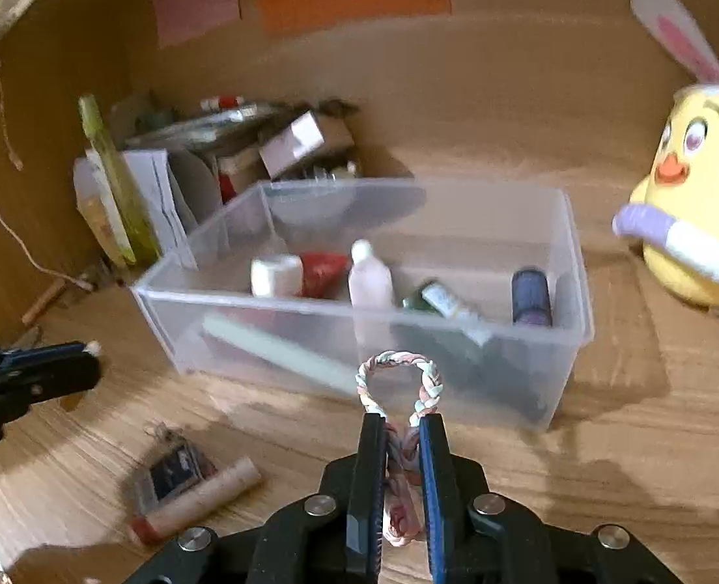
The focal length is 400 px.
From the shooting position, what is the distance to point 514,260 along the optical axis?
30.2cm

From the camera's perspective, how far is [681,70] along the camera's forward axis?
23.7 centimetres

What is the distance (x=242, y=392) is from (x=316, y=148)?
240 mm

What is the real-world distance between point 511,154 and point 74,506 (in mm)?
473

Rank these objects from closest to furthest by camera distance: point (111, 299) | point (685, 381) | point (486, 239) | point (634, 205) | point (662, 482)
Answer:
point (662, 482)
point (685, 381)
point (634, 205)
point (486, 239)
point (111, 299)

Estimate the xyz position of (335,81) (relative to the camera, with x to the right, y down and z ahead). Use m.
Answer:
(-0.030, -0.229, 0.395)

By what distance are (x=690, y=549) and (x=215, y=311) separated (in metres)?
0.279

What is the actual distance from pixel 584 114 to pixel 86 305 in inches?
22.42

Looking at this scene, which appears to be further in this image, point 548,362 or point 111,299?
point 111,299

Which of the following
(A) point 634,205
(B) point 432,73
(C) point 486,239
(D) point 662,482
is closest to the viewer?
(D) point 662,482

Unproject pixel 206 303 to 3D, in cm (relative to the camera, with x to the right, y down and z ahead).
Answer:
(-8.5, 0.5, 21.4)

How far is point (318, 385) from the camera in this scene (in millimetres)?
230

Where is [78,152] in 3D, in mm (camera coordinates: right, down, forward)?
(-393, -201, 436)

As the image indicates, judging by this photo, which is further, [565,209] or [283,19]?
[283,19]

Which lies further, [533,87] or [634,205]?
[533,87]

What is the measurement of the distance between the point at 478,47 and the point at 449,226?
0.187m

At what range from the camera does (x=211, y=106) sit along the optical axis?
45.1cm

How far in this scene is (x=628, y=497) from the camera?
0.474ft

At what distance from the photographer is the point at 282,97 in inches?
16.80

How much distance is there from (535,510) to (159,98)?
633 millimetres

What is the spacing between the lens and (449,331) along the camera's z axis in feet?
0.541

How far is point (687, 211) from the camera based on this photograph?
0.646 feet

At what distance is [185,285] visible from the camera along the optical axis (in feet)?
0.882
